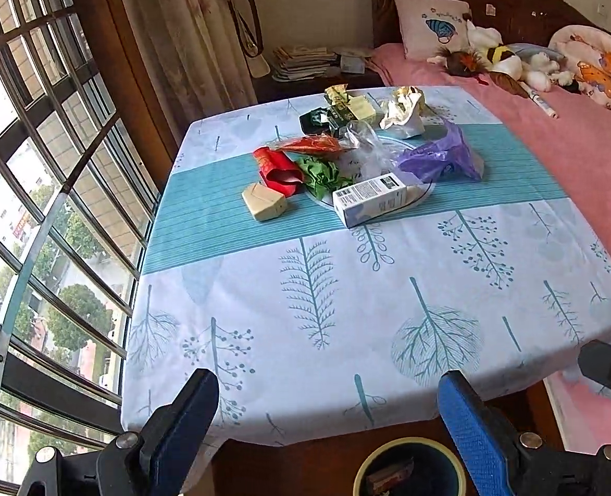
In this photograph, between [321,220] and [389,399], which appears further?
[321,220]

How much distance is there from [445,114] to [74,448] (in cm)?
102.1

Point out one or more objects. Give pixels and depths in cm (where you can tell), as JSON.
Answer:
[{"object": "white barcoded carton", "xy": [369, 198], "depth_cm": 39.7}, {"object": "barred bay window", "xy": [1, 206]}, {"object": "red wrapper", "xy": [280, 170], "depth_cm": 44.0}, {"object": "purple bag", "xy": [441, 154], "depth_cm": 42.0}, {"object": "table", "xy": [314, 300], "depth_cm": 35.4}, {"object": "yellow-rimmed bin", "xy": [410, 490], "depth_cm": 67.2}]

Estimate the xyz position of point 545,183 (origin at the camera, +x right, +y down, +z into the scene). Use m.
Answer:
(0.406, -0.127, 0.435)

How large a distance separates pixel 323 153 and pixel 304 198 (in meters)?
0.07

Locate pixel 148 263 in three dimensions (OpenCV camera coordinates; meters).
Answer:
(-0.234, 0.016, 0.438)

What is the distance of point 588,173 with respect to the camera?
663 millimetres

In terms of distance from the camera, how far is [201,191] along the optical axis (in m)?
0.53

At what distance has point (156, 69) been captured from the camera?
0.91 metres

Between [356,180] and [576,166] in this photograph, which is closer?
[356,180]

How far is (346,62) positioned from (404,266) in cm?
130.1

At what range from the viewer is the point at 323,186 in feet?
1.48

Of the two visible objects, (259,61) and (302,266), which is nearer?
(302,266)

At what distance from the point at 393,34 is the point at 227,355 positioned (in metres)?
1.73

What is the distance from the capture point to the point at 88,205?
697 mm

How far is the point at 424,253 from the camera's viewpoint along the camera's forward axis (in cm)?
37.3

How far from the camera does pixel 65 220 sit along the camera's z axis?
0.59 meters

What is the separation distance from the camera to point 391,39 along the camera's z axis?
141.7cm
